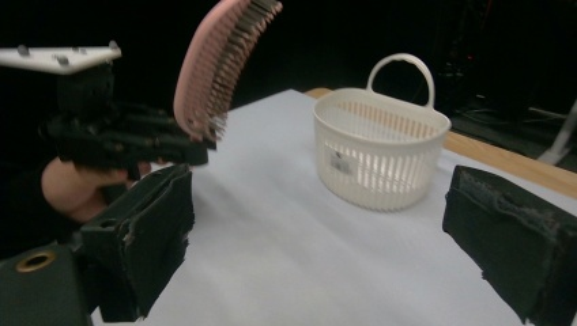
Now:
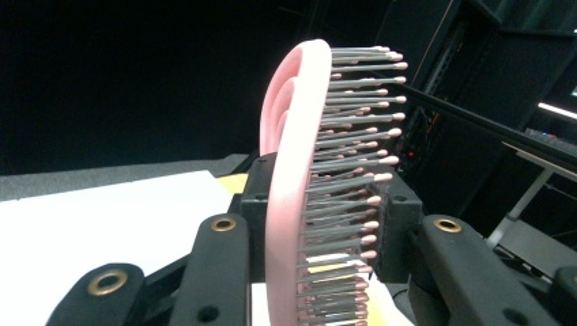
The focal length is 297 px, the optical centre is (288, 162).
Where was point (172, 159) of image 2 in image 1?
hidden
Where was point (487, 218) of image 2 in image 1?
[568, 90]
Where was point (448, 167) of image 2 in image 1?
[512, 55]
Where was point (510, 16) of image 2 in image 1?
out of view
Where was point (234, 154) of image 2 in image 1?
hidden
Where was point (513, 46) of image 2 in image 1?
out of view
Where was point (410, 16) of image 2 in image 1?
out of view
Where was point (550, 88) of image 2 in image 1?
out of view
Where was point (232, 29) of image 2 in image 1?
out of view
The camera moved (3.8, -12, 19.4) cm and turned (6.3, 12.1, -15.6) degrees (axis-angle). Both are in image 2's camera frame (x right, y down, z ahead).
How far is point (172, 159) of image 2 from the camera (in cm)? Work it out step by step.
Same point in image 1: hidden, so can't triangulate
Depth by eye ≈ 143.9 cm
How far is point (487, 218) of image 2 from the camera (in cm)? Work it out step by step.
Same point in image 1: (568, 90)
Lens distortion: small
Without the rotation = (568, 90) rotated by (-6.3, -12.1, 15.6) degrees = (470, 189)
Shift in y = 189 − 218 = -29 px
Pixels from centre = 189 − 162 = 27 px
Depth = (focal length × move down − pixels from centre × move ahead) / shift = (297 × (-12) − 27 × 19.4) / (-29) = (-3564 − 523.8) / (-29) = -4087.8 / (-29) = 141.0 cm
